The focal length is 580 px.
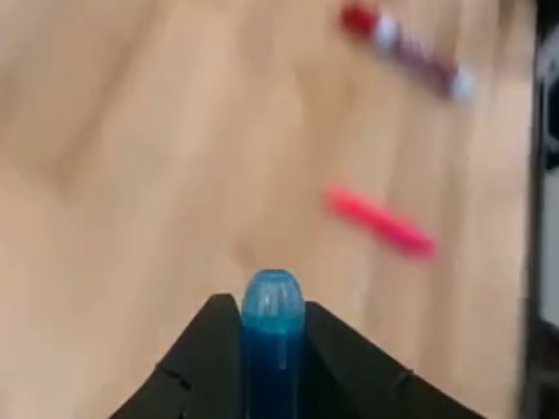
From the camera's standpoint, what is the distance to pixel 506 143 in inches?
19.11

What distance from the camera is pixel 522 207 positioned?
467 millimetres

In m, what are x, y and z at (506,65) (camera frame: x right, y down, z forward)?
(0.195, -0.125, 0.525)

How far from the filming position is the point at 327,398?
0.250 feet

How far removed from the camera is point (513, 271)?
0.43m

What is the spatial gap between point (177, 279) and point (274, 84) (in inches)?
5.62

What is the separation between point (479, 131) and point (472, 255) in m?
0.11

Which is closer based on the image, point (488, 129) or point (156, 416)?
point (156, 416)

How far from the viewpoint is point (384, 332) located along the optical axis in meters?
0.34

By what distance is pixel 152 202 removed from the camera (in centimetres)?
28.2

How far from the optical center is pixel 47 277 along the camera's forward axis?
0.24 metres

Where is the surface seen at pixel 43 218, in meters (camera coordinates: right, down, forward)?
(-0.105, 0.004, 0.247)

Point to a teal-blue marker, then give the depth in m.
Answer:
[270,380], 0.088 m

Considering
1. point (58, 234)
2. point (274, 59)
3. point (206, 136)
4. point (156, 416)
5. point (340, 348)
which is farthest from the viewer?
point (274, 59)

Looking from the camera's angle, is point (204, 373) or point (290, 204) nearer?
point (204, 373)

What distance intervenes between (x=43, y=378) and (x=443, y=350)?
0.24m

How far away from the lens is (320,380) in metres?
0.08

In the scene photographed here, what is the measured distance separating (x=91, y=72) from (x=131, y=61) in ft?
0.08
